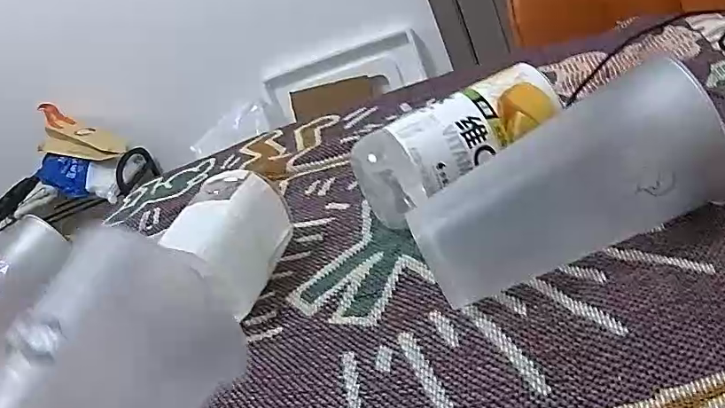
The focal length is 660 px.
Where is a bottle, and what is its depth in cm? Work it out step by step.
Location: (440, 142)
Edge pixels: (365, 196), (536, 69)
Size in the image = √((536 − 365)² + (196 − 69)²) = 213 px
Real size ≈ 13.5 cm
Depth = focal length × real size / size in the image = 660 × 13.5 / 213 = 41.8 cm
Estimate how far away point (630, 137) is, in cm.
28.4
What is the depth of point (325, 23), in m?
1.786
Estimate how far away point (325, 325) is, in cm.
36.1
